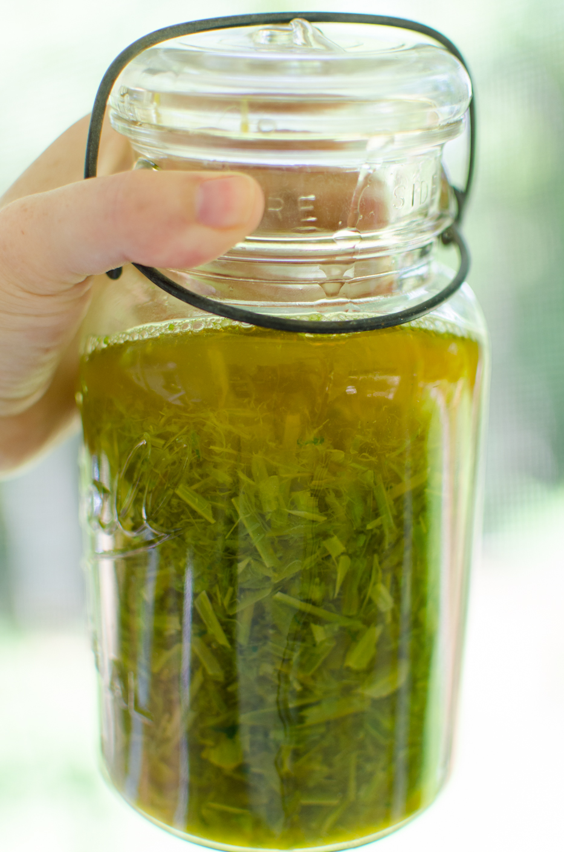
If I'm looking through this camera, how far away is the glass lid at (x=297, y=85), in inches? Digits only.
9

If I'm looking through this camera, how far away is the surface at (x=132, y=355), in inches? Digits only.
10

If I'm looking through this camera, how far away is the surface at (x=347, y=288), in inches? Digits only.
10

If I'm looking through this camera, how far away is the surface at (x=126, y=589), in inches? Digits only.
11

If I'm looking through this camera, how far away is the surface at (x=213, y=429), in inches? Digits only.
10

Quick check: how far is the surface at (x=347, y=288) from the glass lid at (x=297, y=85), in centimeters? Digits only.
5

